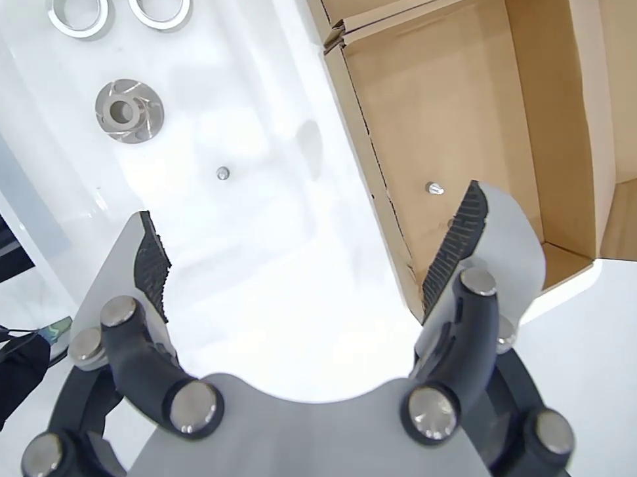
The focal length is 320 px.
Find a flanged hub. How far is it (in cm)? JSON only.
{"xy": [128, 111], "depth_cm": 26.8}
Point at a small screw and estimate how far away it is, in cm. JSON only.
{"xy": [434, 187], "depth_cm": 35.2}
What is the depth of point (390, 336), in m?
0.40
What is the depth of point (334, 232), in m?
0.35
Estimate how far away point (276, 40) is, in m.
0.29
